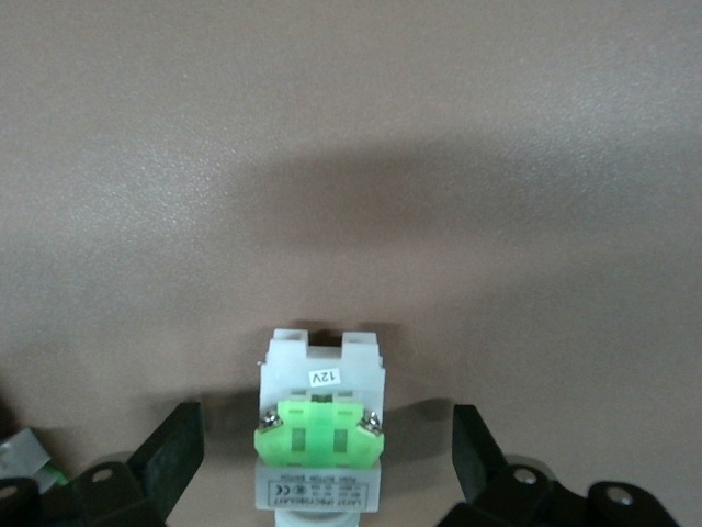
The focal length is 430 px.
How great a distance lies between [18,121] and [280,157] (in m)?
0.08

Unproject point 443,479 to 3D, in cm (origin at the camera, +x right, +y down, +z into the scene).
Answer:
(3.3, 7.8, 15.6)

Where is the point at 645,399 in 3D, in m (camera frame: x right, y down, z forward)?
(0.107, 0.048, 0.155)

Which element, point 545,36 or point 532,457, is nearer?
point 545,36

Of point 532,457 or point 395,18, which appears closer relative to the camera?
point 395,18

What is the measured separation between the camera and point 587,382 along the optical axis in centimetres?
15.2

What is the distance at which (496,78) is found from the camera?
0.13 meters

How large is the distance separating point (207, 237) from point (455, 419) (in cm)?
10.4

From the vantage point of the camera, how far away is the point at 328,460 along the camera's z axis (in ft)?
0.40

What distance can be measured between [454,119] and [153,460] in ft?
0.44

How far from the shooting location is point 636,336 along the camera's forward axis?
0.494 feet

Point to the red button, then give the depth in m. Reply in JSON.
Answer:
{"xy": [321, 444], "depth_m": 0.122}

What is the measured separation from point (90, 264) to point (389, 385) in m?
0.11

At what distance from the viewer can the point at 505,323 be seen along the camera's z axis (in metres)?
0.15

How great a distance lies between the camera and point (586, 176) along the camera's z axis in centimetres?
14.0

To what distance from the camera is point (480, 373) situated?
15.0 centimetres

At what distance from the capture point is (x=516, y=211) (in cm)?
14.1
